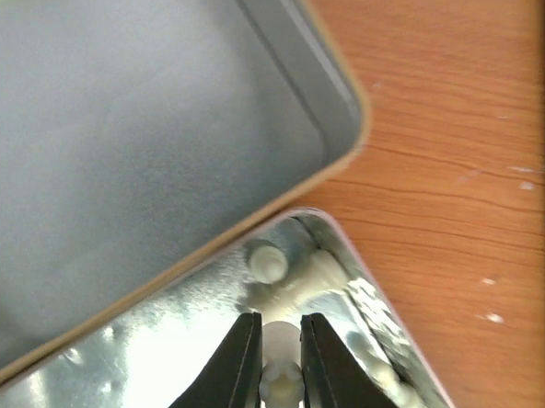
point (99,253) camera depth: 155 mm
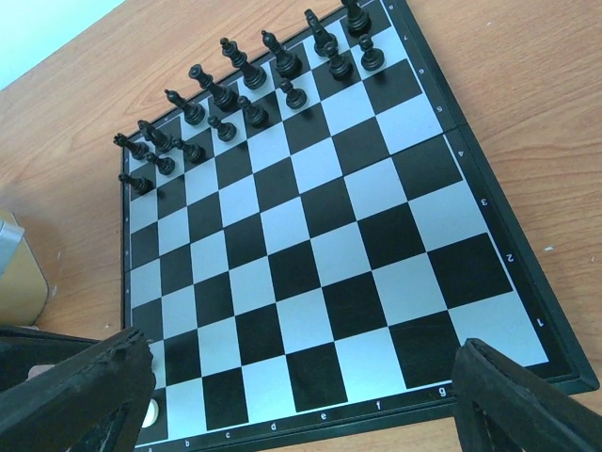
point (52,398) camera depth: 60 mm
